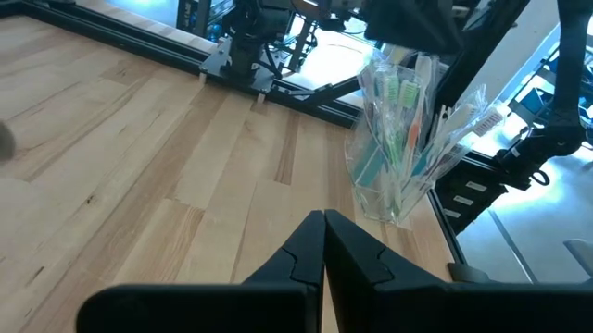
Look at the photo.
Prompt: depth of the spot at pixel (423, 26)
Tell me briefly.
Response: 26.9 cm.

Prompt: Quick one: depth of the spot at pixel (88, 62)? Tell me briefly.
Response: Its depth is about 45.3 cm.

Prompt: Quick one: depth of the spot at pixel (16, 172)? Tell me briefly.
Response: The depth is 27.5 cm.

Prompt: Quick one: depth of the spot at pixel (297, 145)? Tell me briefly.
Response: It's 47.4 cm away.

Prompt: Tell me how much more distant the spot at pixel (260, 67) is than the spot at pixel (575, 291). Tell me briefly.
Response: About 53.6 cm.

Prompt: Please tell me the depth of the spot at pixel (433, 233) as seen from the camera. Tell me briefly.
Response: Estimated at 42.0 cm.

